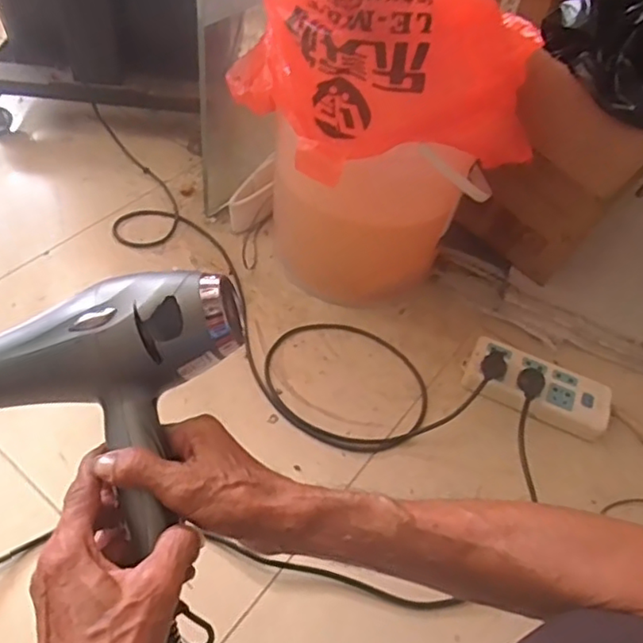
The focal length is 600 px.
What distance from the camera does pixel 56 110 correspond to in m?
1.146

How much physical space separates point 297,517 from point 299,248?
0.552 meters

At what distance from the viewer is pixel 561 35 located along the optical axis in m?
0.725

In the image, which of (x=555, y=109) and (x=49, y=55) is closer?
(x=555, y=109)

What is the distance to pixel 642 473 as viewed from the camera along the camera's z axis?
773mm

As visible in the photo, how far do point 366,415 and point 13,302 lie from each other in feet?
1.669

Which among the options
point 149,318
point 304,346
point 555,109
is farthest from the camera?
point 304,346

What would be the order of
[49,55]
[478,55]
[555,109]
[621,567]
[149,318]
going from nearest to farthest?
[621,567]
[149,318]
[478,55]
[555,109]
[49,55]

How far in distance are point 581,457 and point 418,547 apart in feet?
1.642

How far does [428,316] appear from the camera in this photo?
0.894 m

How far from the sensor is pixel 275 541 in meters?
0.374

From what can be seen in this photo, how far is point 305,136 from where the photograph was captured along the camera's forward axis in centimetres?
66.9

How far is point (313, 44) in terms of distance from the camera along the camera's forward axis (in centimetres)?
59.8

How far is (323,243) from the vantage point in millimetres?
807

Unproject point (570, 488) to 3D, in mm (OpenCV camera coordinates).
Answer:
(295, 198, 737)

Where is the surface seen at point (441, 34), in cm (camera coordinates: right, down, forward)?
(11.6, -27.8, 57.4)

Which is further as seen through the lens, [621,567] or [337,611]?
[337,611]

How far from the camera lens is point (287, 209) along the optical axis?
846 mm

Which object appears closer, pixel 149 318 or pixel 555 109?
pixel 149 318

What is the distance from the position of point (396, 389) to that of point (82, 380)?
49.2 cm

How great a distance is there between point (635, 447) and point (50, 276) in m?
0.828

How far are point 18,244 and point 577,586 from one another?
86.8cm

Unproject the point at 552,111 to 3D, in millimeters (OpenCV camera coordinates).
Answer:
(284, -259, 740)
